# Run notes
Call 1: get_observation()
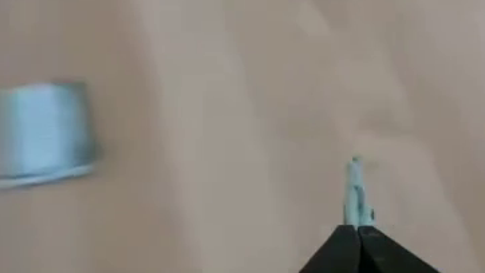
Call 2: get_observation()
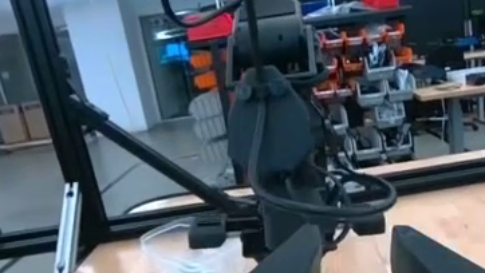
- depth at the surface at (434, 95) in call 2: 2144mm
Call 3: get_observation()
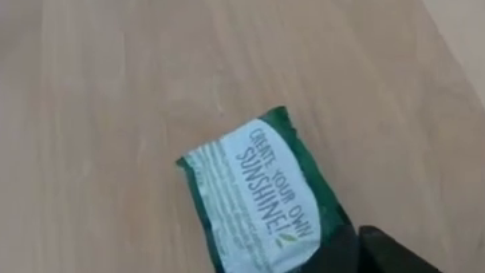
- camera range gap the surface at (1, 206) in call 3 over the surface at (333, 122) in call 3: 24mm
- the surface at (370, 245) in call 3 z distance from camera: 87mm
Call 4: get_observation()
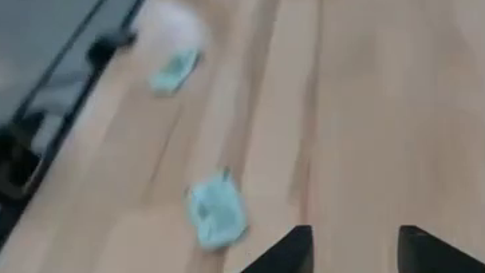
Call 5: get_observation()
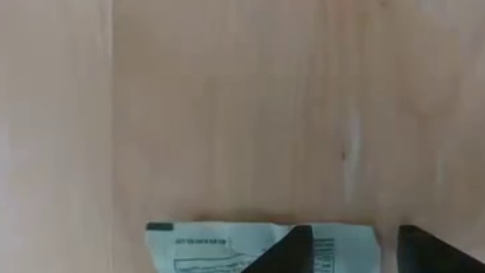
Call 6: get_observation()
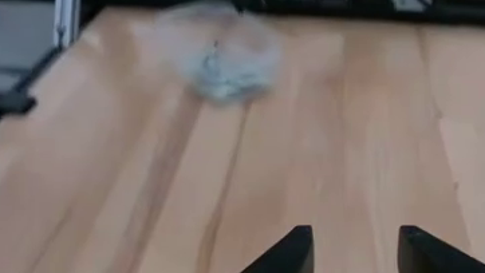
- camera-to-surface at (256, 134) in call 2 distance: 311mm
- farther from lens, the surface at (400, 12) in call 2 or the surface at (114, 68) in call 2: The surface at (114, 68) in call 2
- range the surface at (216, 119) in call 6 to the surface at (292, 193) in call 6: 120mm
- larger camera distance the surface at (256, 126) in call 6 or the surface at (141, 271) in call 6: The surface at (256, 126) in call 6
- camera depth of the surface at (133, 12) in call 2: 5382mm
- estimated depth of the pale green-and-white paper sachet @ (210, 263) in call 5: 123mm
